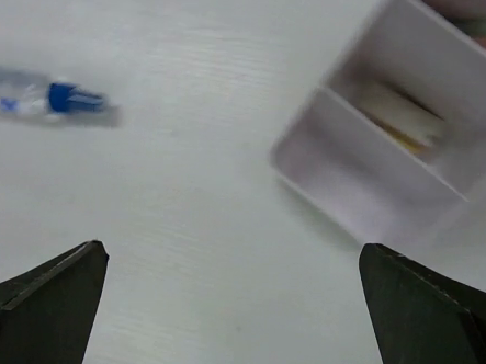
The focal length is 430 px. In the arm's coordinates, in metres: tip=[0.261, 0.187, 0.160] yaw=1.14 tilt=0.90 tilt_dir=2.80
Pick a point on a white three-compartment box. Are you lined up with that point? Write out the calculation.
White three-compartment box: pixel (393, 197)
Where the gripper would land if lowered vertically: (259, 229)
Gap right in the image ≈ 0.091 m
Gap up in the image ≈ 0.022 m
Image right, in the arm's axes = (cos(yaw), sin(yaw)) = (cos(1.14), sin(1.14)) = (0.418, 0.909)
Image up, in the arm's axes = (-sin(yaw), cos(yaw)) = (-0.909, 0.418)
Move = gap right · image right + gap up · image up = 0.091 · (0.418, 0.909) + 0.022 · (-0.909, 0.418) = (0.018, 0.092) m
Target = tip + move = (0.261, 0.187) + (0.018, 0.092) = (0.279, 0.279) m
Length of the move = √(0.018² + 0.092²) = 0.094 m
Lined up (within 0.02 m)? 0.094 ≥ 0.02, so no
